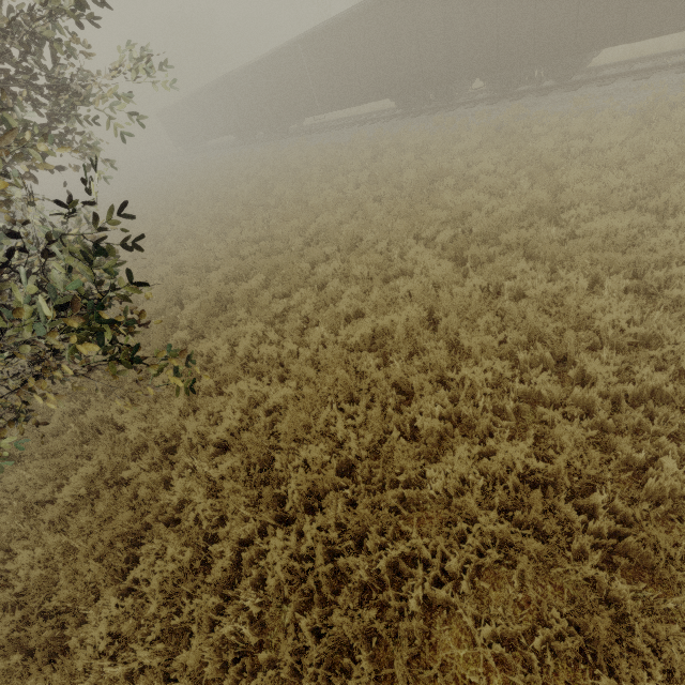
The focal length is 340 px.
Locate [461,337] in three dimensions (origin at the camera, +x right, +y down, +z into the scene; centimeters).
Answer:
(209, -8, 601)

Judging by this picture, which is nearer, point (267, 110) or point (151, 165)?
point (267, 110)

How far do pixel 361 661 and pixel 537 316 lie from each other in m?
5.19

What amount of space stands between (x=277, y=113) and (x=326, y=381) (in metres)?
25.3

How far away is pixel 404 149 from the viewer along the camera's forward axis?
50.8ft

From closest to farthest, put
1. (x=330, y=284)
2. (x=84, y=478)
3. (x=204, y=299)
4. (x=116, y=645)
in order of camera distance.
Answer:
(x=116, y=645) → (x=84, y=478) → (x=330, y=284) → (x=204, y=299)

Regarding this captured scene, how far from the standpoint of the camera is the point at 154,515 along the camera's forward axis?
17.4ft

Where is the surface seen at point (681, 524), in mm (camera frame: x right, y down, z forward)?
(3448, 1858, 3486)

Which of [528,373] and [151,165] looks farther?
[151,165]

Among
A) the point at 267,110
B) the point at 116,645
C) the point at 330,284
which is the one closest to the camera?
the point at 116,645

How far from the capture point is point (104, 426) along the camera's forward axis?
7281 mm

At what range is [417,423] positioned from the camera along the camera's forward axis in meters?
4.96

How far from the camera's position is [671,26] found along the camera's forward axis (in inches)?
386

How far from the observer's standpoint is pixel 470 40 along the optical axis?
1344 cm

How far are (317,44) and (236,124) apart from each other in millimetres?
13177

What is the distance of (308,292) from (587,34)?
1280 cm

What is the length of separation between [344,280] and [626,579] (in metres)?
7.26

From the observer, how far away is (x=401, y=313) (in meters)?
6.53

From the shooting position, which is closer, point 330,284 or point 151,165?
point 330,284

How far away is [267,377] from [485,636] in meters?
4.81

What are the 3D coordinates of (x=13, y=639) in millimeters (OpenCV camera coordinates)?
(-4257, 3841, 4430)

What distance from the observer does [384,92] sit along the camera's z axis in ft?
57.2

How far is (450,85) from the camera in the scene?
15570 mm
